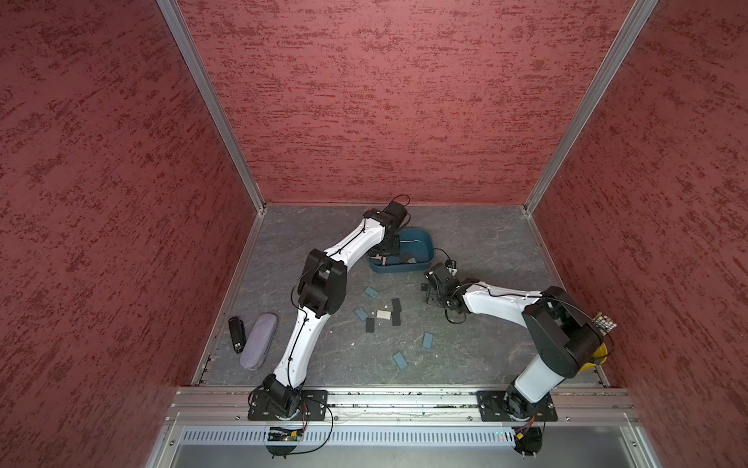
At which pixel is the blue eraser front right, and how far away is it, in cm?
(427, 339), 86.7 cm
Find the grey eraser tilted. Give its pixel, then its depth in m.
(440, 327), 0.896 m
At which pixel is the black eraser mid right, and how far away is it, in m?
(409, 257), 1.018 m
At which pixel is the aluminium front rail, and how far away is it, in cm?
(406, 407), 76.8 cm
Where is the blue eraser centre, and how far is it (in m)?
(360, 312), 0.917 m
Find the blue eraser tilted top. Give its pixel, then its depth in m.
(372, 292), 0.962 m
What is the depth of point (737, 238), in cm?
53.7
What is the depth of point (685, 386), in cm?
63.0
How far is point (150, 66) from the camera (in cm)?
67.9
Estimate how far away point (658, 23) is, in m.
0.693
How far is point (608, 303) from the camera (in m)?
0.845
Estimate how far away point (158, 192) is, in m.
0.706
